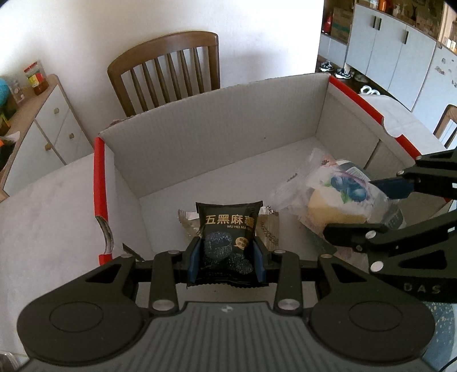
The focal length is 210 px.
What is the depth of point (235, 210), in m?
0.151
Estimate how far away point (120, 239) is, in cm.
13.6
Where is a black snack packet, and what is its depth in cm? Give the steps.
Position in the image: (227, 227)
Edge pixels: (229, 204), (230, 284)
Span in the image = √((230 − 229)² + (284 − 204)²) = 80 px
Actual span ≈ 5.6 cm
Distance = focal length × actual span / span in the image = 210 × 5.6 / 80 = 14.7 cm
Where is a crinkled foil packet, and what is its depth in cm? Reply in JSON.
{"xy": [192, 222], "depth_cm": 20.9}
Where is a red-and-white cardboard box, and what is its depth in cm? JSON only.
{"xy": [221, 146], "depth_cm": 24.9}
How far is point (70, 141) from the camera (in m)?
0.680
